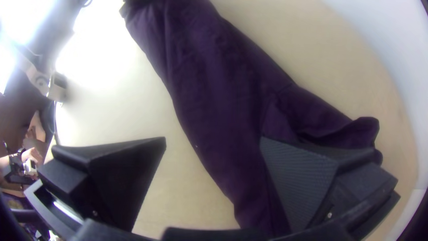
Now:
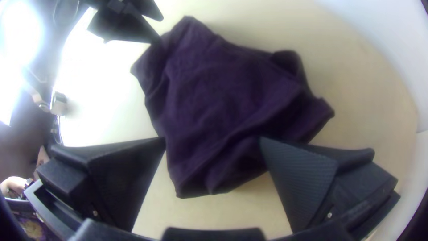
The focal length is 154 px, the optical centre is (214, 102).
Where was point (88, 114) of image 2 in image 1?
[89, 115]
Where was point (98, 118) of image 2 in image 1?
[102, 127]
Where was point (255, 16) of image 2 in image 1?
[323, 55]
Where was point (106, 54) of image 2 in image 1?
[123, 43]
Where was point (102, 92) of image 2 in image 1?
[111, 95]
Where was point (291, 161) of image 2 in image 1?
on the gripper
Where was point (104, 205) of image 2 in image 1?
on the gripper
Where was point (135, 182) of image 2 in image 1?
on the gripper
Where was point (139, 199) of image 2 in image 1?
on the gripper
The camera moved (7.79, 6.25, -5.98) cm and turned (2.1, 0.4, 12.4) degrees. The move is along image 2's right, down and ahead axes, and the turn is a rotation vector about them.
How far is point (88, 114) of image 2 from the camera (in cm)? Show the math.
In image 1: (89, 115)
Lens distortion: too large to triangulate
Depth by eye ≈ 30.1 cm
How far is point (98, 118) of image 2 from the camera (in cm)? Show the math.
In image 1: (102, 127)
Lens distortion: too large to triangulate
Depth by eye ≈ 28.6 cm
